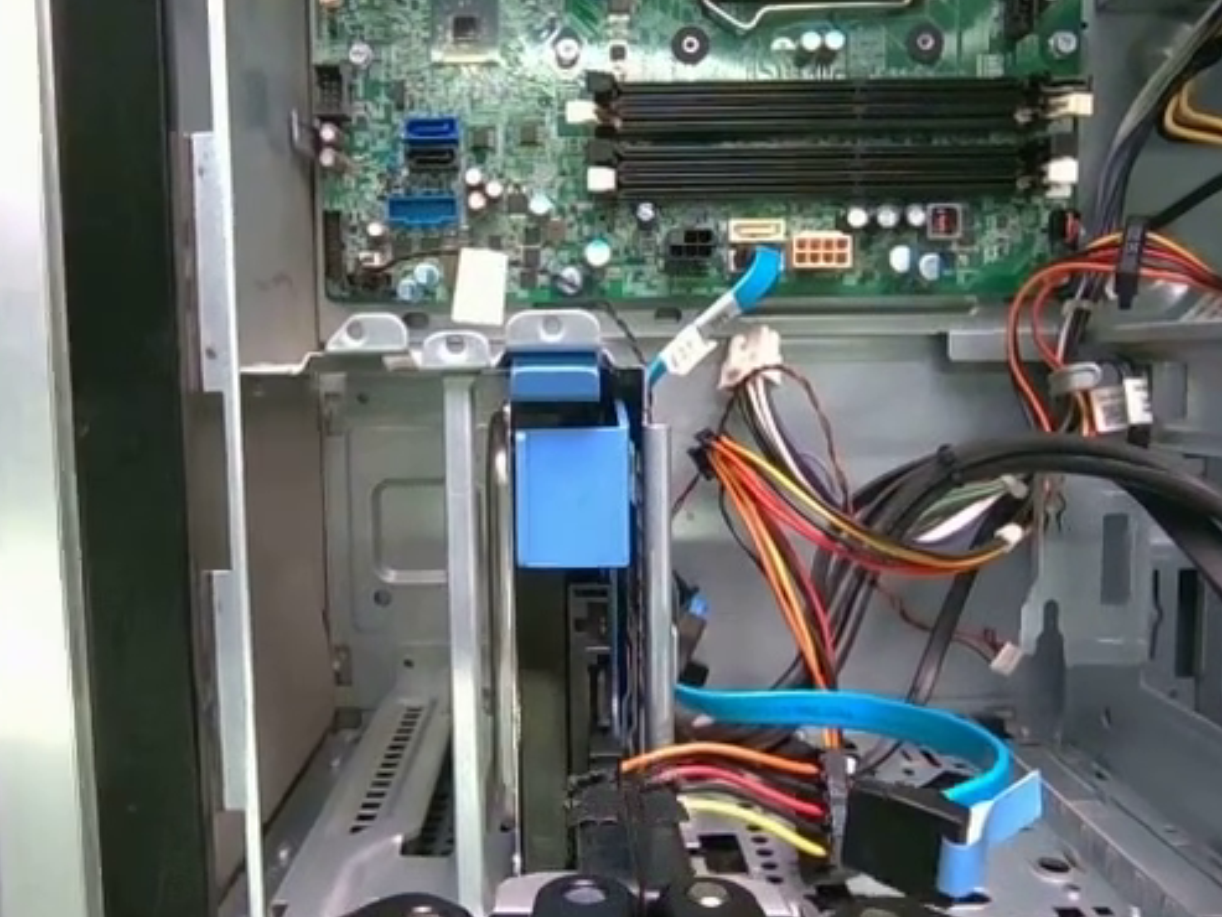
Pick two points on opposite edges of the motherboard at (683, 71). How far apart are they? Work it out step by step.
Actual span ≈ 24.5 cm
Edge pixels: (316, 71), (1079, 71)
Span in the image = 1079 - 316 = 763 px
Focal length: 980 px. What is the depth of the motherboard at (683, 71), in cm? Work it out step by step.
Distance from the camera = focal length × actual span / span in the image = 980 × 24.5 / 763 = 31.5 cm
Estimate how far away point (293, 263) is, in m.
0.303
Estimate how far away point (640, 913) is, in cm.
12.3
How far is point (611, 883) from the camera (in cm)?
12.3
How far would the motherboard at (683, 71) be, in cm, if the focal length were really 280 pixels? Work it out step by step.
Distance from the camera = focal length × actual span / span in the image = 280 × 24.5 / 763 = 9.0 cm
